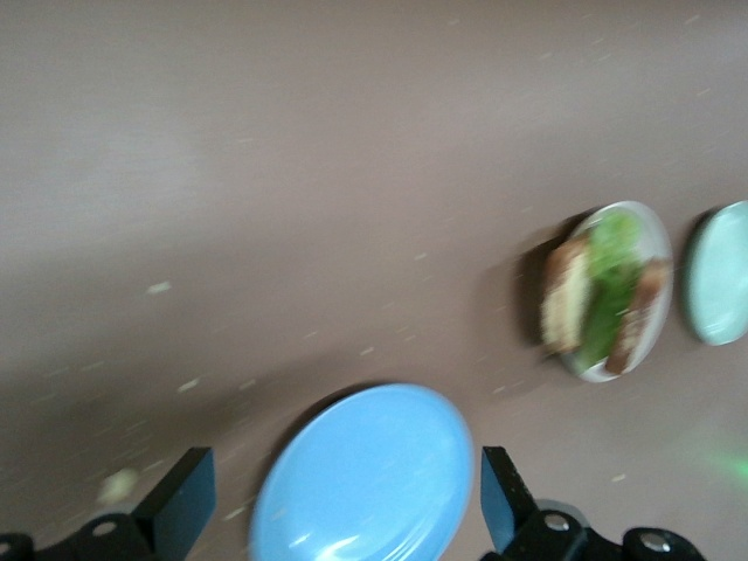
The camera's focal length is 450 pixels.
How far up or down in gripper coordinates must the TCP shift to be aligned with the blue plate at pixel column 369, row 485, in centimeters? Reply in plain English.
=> In the gripper's frame, the vertical correction needed to align with the blue plate at pixel column 369, row 485 is 13 cm down.
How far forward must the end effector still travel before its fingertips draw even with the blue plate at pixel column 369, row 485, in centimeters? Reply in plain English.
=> In the pointing direction, the distance still to close between the jaws and the blue plate at pixel column 369, row 485 is 21 cm.
